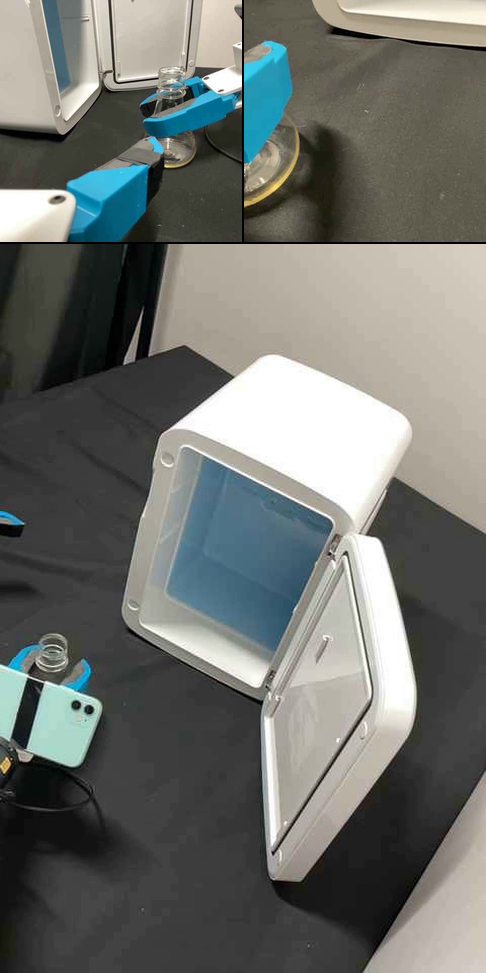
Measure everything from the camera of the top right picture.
range to the incubator at <433, 15> (centimetres) = 30.6
depth reading for the surface at <412, 87> (centimetres) = 27.4
the surface at <371, 130> camera distance (centimetres) = 23.8
the surface at <446, 101> z distance from camera (centimetres) = 26.0
measured distance the surface at <384, 146> to the incubator at <433, 15> (centimetres) = 16.5
the surface at <371, 130> to the surface at <415, 114> dist (centimetres) = 4.2
